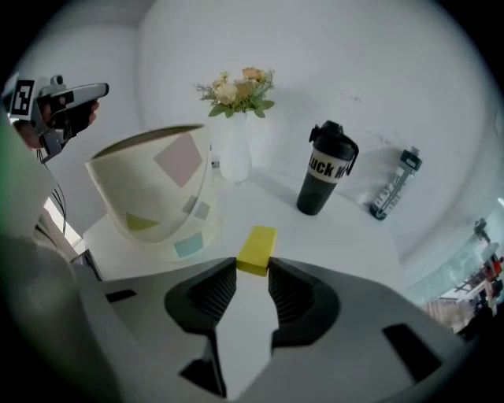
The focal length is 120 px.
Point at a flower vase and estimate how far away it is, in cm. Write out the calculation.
Location: (235, 160)
Opposite edges: (224, 147), (249, 147)
Size in pixels = 249 − 224 = 25 px
Physical size ≈ 7.5 cm
Distance = focal length × physical size / size in pixels = 120 × 7.5 / 25 = 36.0 cm
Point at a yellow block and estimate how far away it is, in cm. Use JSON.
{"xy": [253, 259], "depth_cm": 10.7}
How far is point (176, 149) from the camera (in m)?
0.097
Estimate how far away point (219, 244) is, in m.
0.214
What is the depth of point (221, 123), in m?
0.456
